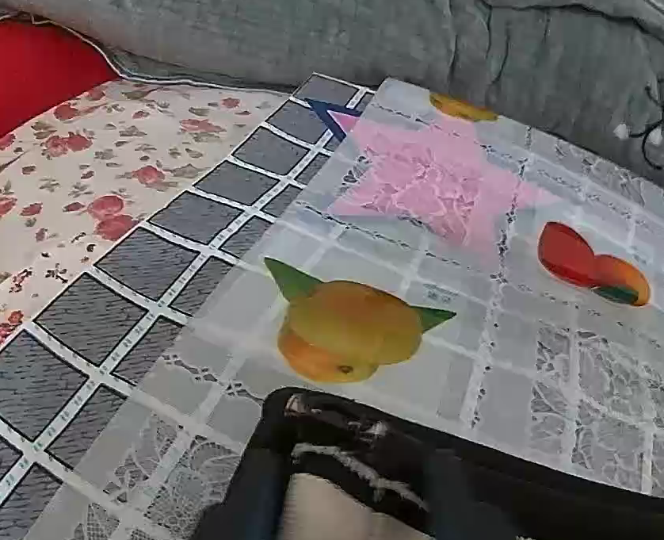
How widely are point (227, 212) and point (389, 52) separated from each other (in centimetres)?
20.6

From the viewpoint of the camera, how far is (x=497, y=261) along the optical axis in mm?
251

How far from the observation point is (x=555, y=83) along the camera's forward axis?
0.35 metres

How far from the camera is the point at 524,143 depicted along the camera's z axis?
0.33m

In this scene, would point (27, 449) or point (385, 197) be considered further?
point (385, 197)

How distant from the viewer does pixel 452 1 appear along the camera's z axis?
35.3cm

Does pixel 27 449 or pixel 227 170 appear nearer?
pixel 27 449

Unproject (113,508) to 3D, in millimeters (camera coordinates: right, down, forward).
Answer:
(-67, 69, 122)

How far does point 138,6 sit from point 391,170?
0.816 feet

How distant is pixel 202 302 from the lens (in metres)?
0.19

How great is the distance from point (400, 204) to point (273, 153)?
84 millimetres

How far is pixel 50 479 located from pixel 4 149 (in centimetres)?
25.3

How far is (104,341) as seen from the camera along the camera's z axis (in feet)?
0.56

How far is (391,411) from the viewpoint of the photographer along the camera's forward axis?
0.545 ft

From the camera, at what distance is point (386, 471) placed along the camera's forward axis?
0.12m

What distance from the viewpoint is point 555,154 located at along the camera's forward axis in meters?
0.33

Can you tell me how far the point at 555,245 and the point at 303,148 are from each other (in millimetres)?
166

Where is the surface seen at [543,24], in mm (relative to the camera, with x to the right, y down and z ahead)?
(169, -210, 341)

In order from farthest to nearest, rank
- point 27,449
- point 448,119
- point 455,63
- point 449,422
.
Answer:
1. point 455,63
2. point 448,119
3. point 449,422
4. point 27,449

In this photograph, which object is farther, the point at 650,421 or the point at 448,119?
the point at 448,119

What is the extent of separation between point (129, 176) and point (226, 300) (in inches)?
4.82

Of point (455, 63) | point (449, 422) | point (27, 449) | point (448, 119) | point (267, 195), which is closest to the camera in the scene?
point (27, 449)

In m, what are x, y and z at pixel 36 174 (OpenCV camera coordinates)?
(-0.180, -0.064, 0.256)
